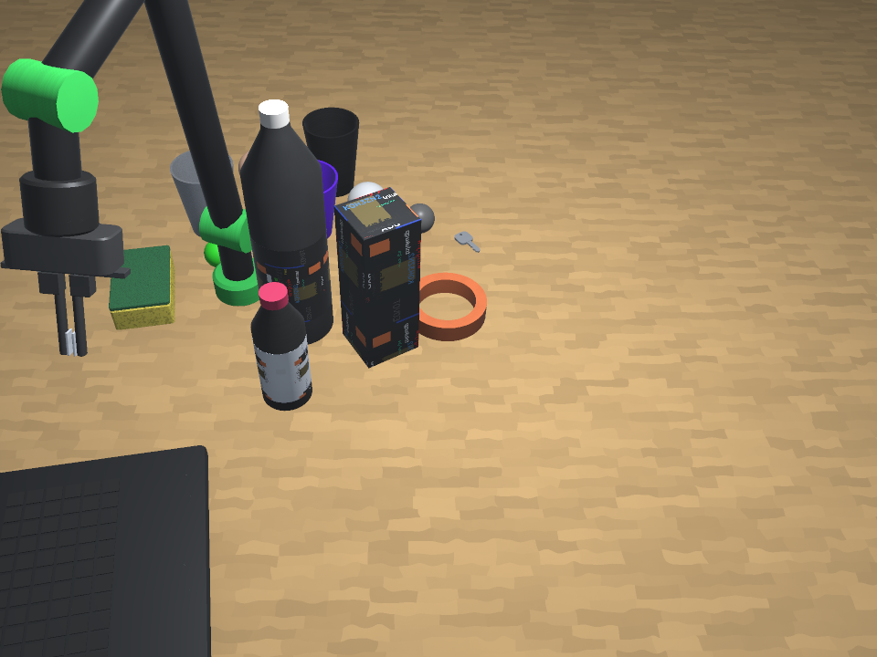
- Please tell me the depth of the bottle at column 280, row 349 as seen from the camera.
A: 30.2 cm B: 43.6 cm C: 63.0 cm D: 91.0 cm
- D
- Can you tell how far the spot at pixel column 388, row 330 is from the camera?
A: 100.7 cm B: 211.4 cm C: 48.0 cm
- A
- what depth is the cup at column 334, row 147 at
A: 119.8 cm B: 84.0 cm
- A
